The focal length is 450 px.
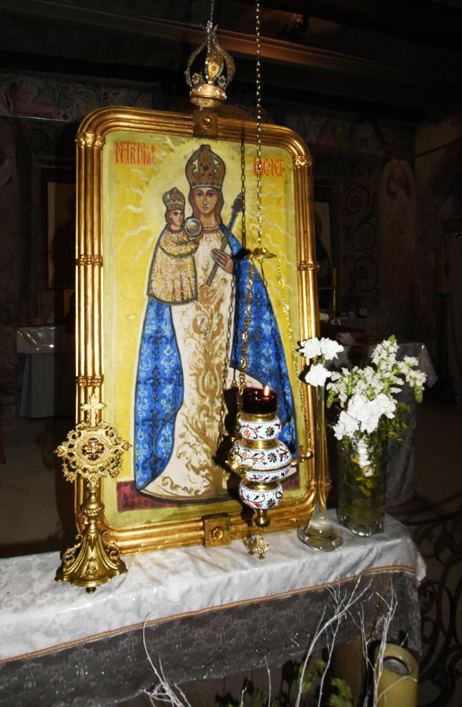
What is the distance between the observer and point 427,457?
15.2 feet

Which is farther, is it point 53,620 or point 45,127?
point 45,127

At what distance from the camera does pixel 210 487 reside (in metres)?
1.55

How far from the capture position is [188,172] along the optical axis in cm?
152

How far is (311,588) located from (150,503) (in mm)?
558

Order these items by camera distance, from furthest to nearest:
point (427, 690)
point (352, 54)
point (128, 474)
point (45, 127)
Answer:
point (45, 127) → point (352, 54) → point (427, 690) → point (128, 474)

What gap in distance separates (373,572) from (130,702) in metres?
1.18

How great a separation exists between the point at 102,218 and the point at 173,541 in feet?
3.42

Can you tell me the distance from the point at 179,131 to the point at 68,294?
6.47m

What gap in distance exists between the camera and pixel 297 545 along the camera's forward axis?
4.79ft

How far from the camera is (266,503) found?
1.25 metres

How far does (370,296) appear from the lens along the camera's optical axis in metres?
8.32

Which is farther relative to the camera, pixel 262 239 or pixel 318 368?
pixel 262 239

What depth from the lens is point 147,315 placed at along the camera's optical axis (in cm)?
149

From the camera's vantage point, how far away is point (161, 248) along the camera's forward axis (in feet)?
4.93

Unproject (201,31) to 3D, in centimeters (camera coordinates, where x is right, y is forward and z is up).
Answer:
(-30, 455, 323)

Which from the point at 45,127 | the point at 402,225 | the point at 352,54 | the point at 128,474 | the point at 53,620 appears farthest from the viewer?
the point at 402,225

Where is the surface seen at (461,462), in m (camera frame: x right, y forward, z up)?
(2.27, 4.48, -1.08)

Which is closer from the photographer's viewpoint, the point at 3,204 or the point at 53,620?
the point at 53,620

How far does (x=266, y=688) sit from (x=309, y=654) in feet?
3.18

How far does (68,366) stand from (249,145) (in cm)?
507

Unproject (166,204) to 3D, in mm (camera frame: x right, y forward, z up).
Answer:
(-215, 1508, 496)

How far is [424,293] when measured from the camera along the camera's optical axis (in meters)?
7.77
